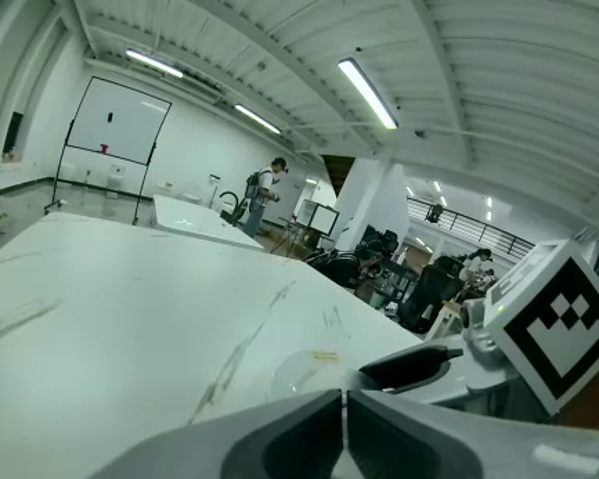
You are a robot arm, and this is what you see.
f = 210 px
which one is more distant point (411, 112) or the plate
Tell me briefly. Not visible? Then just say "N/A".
Point (411, 112) is further.
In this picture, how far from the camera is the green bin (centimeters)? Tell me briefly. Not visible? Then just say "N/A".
N/A
